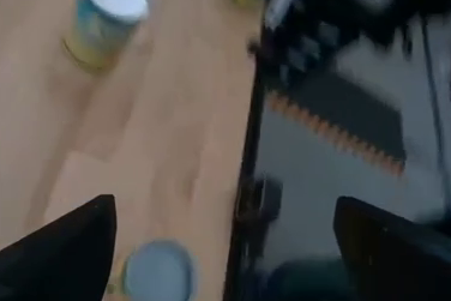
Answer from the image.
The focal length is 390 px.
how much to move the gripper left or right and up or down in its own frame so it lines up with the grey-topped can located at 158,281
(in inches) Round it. left 2 inches and down 8 inches
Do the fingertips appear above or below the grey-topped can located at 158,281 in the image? above
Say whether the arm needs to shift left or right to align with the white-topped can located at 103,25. left
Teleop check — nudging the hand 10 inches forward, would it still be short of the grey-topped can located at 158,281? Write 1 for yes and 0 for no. 0
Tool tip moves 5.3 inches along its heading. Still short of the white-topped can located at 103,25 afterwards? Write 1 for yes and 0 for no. 1
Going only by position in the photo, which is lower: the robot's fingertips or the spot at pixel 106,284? the spot at pixel 106,284
